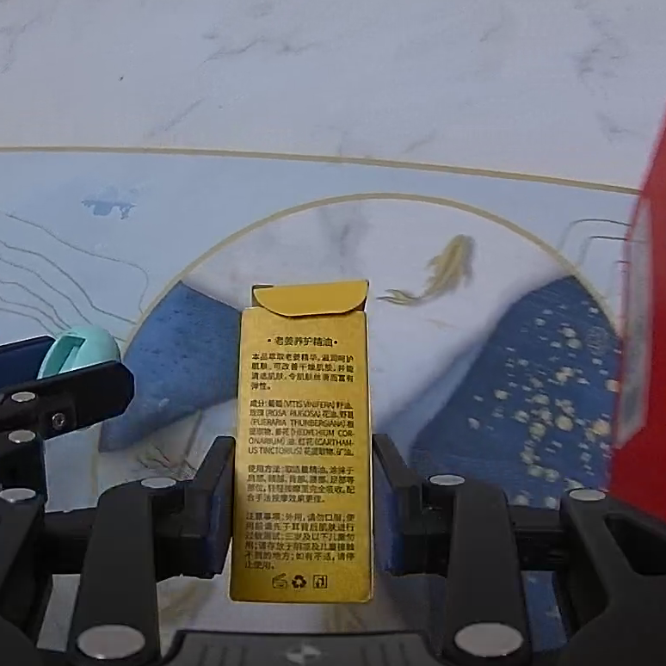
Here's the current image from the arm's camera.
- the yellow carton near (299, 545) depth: 12 cm
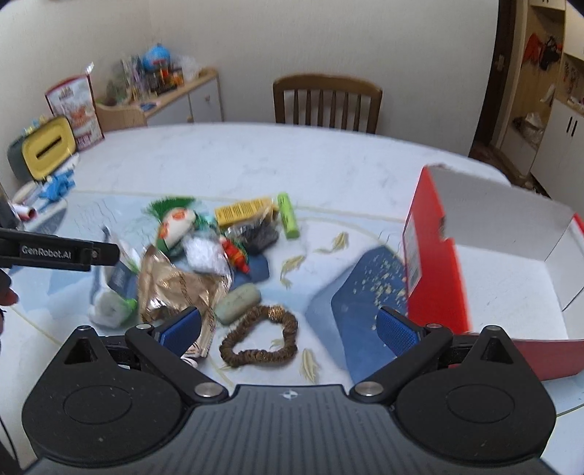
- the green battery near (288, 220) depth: 35 cm
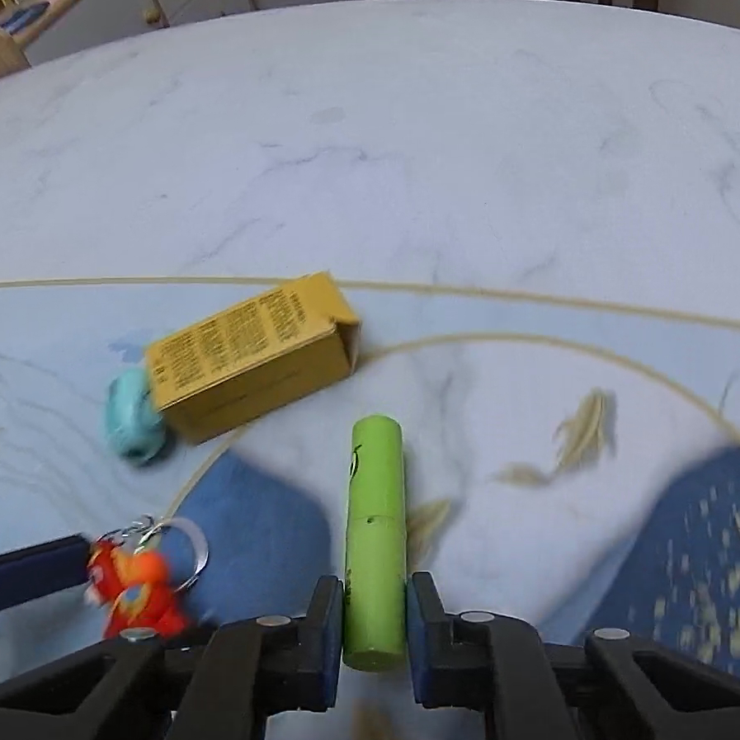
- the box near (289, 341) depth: 21 cm
